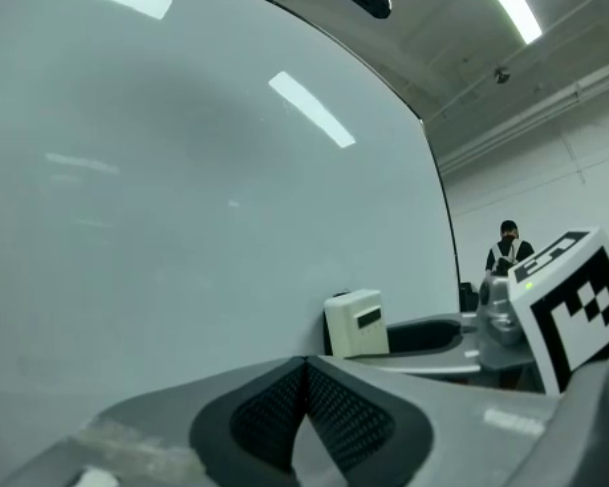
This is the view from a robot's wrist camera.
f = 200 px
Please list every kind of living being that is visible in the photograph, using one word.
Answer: Person
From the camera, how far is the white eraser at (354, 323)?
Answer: 142 mm
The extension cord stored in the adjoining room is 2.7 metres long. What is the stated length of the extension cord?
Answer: 2.7 metres
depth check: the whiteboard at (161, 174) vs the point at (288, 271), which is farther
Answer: the point at (288, 271)
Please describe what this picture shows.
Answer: The picture shows a large glossy white board behind dark gripper fingers, with a small white object against the board, a black-and-white patterned marker on the right, and a person in the background.
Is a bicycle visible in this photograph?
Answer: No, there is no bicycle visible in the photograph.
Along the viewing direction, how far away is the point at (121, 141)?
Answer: 107 mm
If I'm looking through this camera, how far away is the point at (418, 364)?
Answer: 101 mm
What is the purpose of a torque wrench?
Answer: A torque wrench is used to tighten a fastener to a specified torque.
